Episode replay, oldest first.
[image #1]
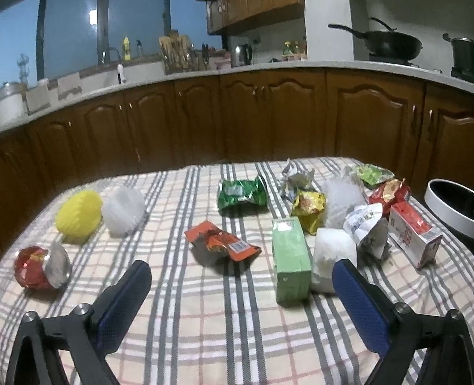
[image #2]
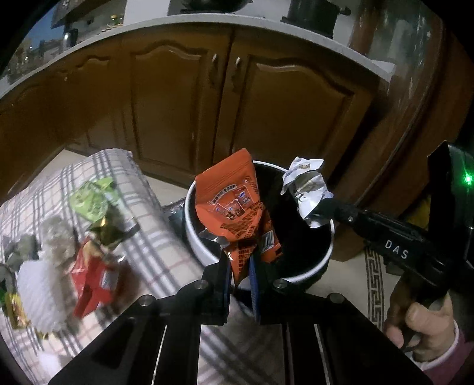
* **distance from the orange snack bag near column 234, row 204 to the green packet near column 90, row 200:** 22.4 cm
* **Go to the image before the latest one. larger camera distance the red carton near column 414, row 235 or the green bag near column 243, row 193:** the green bag
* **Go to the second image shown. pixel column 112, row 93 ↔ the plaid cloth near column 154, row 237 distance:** 84.8 cm
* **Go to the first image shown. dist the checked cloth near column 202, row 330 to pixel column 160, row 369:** 6.7 cm
